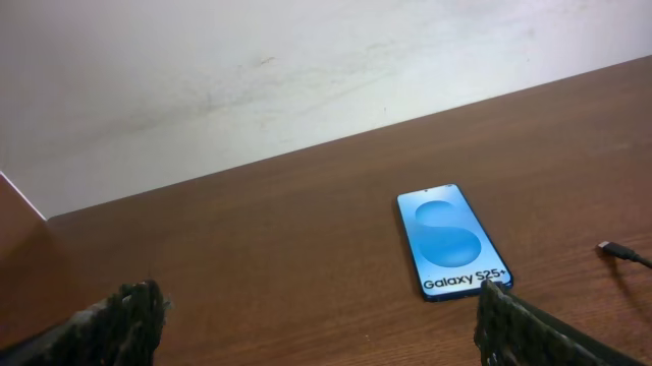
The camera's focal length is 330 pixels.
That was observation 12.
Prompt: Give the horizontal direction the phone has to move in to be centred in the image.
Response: left

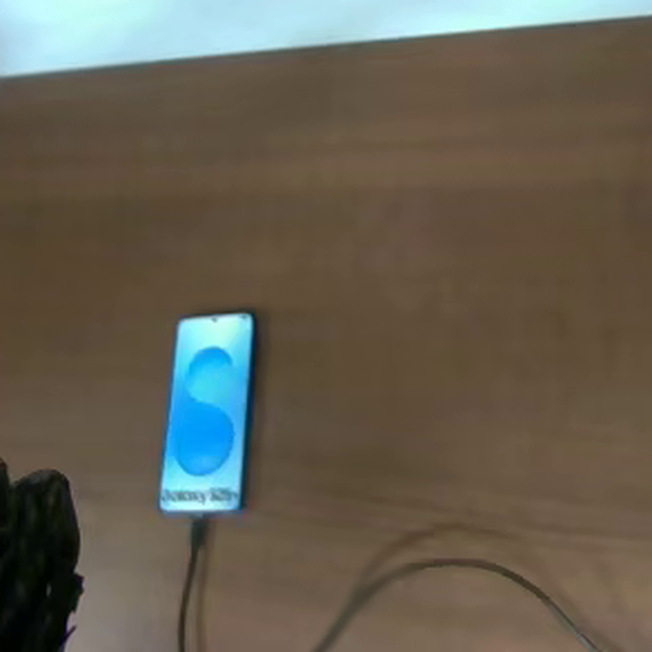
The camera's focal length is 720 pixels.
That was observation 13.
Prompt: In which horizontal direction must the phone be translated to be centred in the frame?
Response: right

